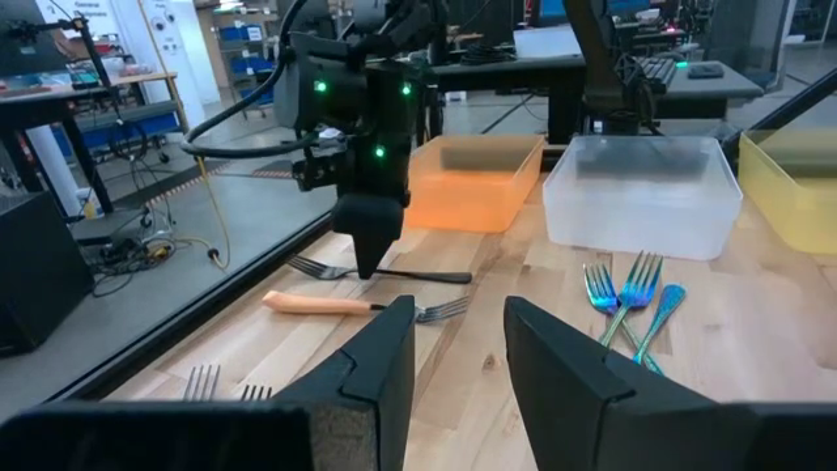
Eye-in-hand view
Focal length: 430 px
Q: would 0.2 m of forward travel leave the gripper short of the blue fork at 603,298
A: Yes
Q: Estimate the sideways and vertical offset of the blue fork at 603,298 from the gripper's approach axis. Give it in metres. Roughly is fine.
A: Right: 0.15 m, down: 0.12 m
